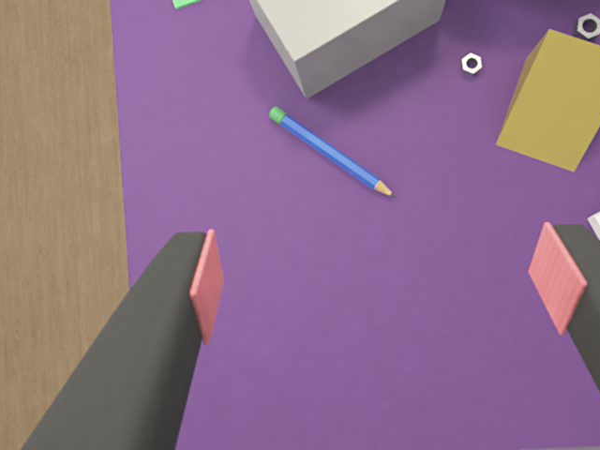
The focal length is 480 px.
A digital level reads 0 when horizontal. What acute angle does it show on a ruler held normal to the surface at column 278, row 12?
90°

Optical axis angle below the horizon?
81°

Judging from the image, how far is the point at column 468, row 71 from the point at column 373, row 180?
104 mm

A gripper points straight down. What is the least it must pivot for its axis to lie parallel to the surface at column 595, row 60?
58°

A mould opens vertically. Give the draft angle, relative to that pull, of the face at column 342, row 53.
0°

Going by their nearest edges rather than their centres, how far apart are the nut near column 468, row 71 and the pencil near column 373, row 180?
99 mm

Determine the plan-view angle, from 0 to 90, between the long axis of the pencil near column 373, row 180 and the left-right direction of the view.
36°

